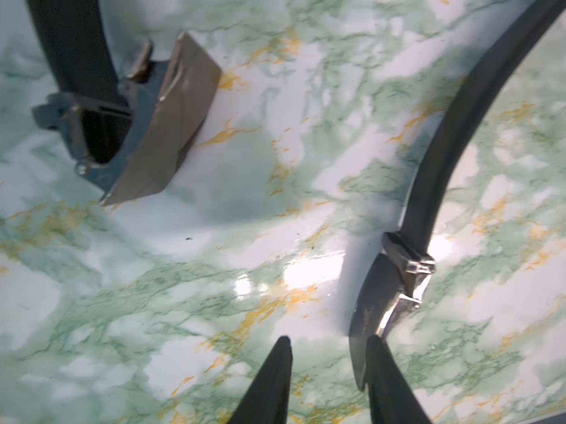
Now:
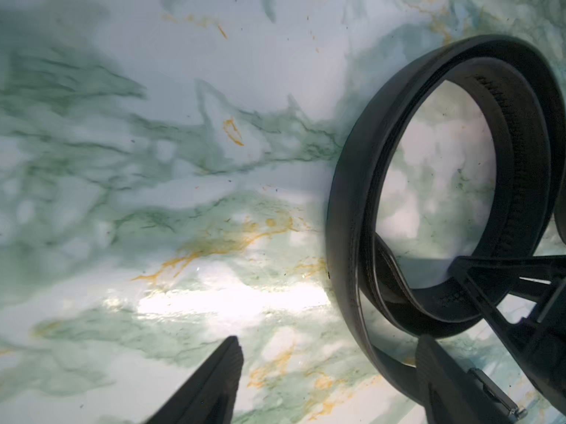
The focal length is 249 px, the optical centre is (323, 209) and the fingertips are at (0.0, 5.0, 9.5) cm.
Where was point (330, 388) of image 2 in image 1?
[543, 238]
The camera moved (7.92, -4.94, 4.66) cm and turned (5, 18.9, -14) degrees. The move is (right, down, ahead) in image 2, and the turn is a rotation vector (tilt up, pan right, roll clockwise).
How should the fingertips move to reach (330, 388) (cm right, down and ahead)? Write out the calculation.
Match in image 1: (543, 238)
Lens distortion: small, but non-square pixels can throw off triangulation
Depth by eye ≈ 17.5 cm
Right of the camera ≈ 0.4 cm
Down from the camera ≈ 11.9 cm
From the fingertips = (right, down, depth) − fingertips = (0.4, 11.9, 17.5) − (0.0, 5.0, 9.5) = (0.4, 6.9, 8.0) cm
Between the fingers? no
